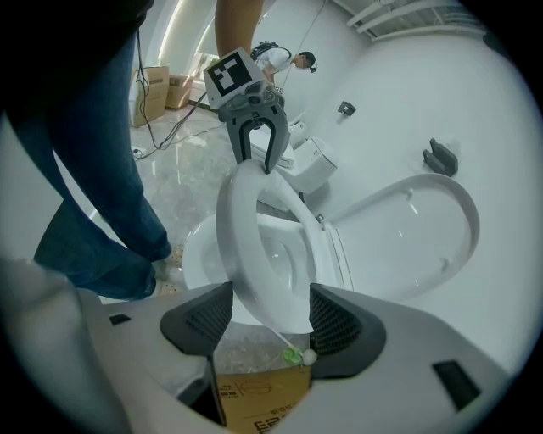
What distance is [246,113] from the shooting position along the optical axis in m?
0.173

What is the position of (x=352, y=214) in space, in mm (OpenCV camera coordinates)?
(345, -13, 496)

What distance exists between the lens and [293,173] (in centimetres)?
88.3

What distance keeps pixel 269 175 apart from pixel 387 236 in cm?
45.6

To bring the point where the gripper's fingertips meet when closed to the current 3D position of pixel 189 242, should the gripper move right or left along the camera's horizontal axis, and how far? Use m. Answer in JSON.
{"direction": "left", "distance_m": 0.202}

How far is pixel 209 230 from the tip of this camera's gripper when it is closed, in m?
0.282

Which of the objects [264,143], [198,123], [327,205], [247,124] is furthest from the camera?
[198,123]

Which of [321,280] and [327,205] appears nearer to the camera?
[321,280]

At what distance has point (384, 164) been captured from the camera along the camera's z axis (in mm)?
643

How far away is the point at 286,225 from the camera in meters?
0.477

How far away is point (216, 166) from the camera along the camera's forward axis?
1.138 metres

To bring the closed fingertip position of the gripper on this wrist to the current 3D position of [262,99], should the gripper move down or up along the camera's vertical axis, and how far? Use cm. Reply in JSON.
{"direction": "up", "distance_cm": 22.4}

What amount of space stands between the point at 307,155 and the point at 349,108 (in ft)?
3.054

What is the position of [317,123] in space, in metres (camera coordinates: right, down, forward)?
(0.713, -1.462, 1.674)

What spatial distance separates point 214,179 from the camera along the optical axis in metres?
1.034

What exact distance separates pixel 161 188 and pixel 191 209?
11.75 inches

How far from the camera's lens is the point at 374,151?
73.2cm

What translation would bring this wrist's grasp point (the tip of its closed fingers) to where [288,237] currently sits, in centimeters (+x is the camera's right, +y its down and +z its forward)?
(7.0, 2.8, 38.9)

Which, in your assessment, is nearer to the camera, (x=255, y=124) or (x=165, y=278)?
(x=255, y=124)

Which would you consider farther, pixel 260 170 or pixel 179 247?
pixel 179 247

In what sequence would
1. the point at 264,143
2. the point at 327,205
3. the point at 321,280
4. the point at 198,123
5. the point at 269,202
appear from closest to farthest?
the point at 321,280
the point at 264,143
the point at 327,205
the point at 269,202
the point at 198,123

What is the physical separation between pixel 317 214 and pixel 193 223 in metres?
0.971

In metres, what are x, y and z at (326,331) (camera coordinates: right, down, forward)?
(0.039, 0.083, 0.070)

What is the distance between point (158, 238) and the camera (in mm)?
439

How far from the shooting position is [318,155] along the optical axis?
0.802 meters

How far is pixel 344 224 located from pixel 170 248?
831mm

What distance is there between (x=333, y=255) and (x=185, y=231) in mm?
801
